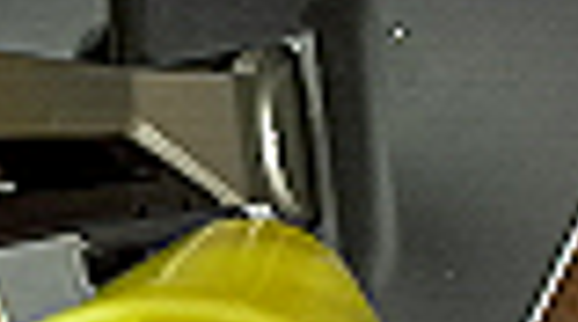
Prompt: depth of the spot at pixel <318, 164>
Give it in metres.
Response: 0.409

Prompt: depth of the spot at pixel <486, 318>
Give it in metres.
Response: 0.392

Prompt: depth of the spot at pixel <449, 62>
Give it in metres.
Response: 0.414

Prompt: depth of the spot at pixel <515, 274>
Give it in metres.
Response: 0.387

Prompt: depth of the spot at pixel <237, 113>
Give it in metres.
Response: 0.360

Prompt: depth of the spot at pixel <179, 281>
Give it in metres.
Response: 0.140

